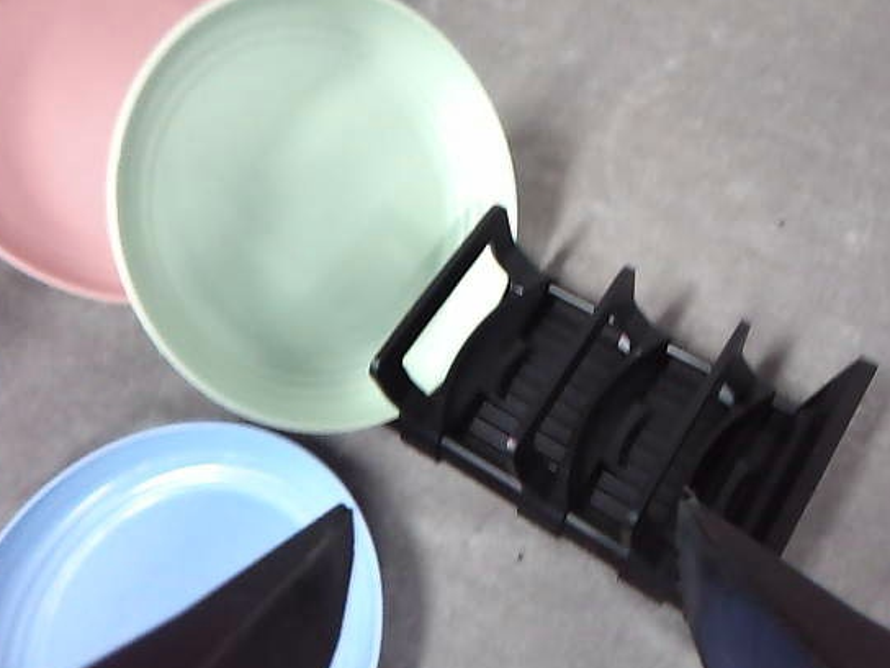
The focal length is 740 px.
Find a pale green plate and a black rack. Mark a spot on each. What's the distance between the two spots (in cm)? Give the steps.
Pale green plate: pixel (311, 151), depth ≈ 34.4 cm
Black rack: pixel (635, 421), depth ≈ 36.5 cm
Offset in the image plane ≈ 20.1 cm
Depth offset = 36.5 - 34.4 = 2.1 cm
Straight-line distance = √(offset in the image plane² + depth offset²) = √(20.1² + 2.1²) = 20.2 cm
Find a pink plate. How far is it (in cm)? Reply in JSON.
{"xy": [67, 25], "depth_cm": 37.5}
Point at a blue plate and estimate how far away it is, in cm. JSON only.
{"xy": [169, 508], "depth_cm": 37.4}
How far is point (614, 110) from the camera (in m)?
0.471
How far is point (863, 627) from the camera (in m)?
0.081
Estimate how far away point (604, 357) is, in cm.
38.7
